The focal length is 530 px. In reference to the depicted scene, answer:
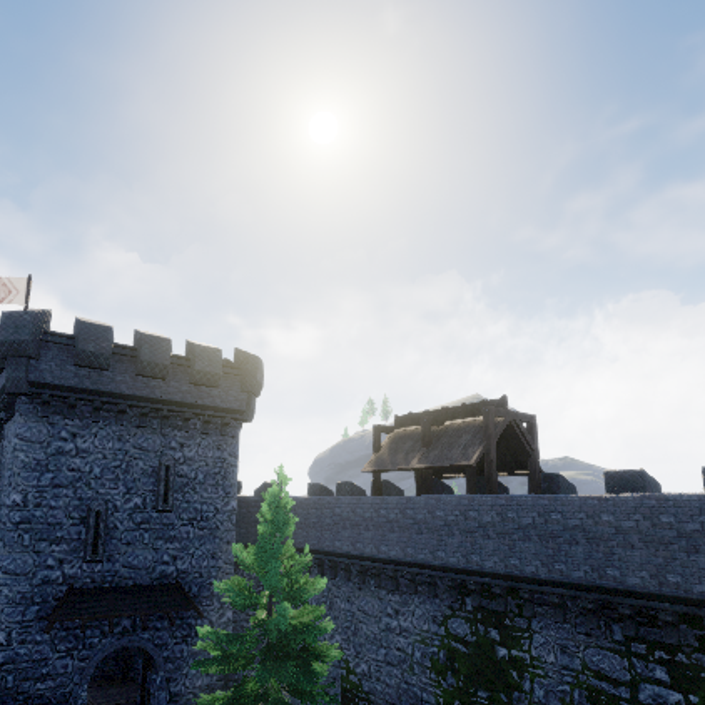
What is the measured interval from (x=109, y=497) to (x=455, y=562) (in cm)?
1387

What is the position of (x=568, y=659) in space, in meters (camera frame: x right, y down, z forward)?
(6.43, 9.35, 16.23)

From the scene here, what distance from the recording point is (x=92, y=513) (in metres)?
19.8

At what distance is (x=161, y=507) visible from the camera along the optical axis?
21755 millimetres

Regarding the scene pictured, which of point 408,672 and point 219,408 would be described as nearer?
point 408,672

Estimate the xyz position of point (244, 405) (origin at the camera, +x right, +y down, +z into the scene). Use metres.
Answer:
(-5.30, 2.71, 25.30)

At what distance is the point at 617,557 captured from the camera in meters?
15.5

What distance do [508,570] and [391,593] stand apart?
6.09 meters

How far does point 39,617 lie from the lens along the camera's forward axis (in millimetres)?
17823

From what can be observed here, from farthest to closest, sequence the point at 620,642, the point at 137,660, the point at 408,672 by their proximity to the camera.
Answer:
1. the point at 137,660
2. the point at 408,672
3. the point at 620,642

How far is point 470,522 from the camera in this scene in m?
19.2

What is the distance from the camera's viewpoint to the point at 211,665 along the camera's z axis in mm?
14386

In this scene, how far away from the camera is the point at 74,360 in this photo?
802 inches

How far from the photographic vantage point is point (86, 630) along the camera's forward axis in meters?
18.7

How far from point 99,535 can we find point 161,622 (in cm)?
464

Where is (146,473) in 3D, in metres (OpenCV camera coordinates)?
(-8.97, 5.36, 21.80)

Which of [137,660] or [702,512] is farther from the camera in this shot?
[137,660]

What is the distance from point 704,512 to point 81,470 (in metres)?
20.5

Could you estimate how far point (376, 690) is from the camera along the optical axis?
69.9 ft

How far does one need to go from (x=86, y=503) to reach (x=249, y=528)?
949cm

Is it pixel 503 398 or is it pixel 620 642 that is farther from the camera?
pixel 503 398

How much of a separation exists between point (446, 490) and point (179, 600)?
13.5 meters

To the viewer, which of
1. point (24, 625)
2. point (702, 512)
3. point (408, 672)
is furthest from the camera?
point (408, 672)
